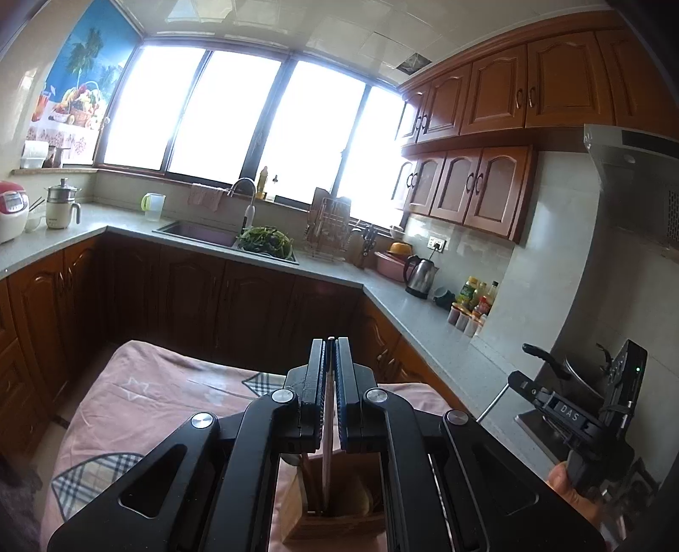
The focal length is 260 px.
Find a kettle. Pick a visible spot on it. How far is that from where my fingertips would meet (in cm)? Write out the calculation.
Where the fingertips would meet: at (326, 347), depth: about 13.1 cm
Kettle: at (420, 280), depth: about 146.4 cm
Ahead = object depth - fingertip depth = 146.4 - 13.1 = 133.3 cm
Right of the fingertips: about 54.8 cm
Down from the fingertips: about -2.2 cm
Total distance = sqrt(ahead^2 + right^2 + down^2) = sqrt(133.3^2 + 54.8^2 + (-2.2)^2) = 144.1 cm
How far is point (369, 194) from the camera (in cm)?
198.7
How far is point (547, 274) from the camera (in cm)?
67.6
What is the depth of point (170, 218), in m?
1.489
